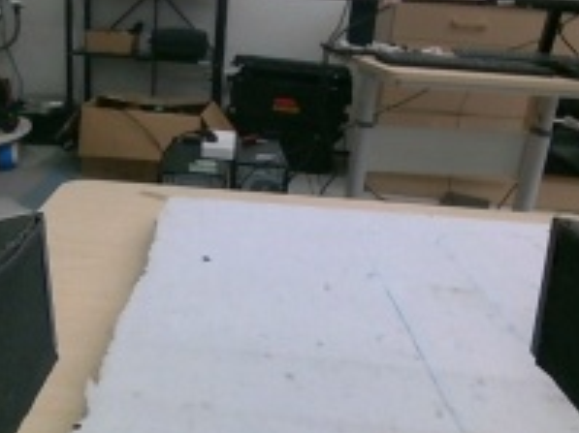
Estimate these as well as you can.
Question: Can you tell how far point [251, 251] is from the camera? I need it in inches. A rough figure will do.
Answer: 15 inches

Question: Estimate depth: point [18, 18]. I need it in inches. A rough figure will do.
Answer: 123 inches

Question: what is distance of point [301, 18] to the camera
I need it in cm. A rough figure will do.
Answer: 327 centimeters

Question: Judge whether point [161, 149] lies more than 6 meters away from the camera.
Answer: nope

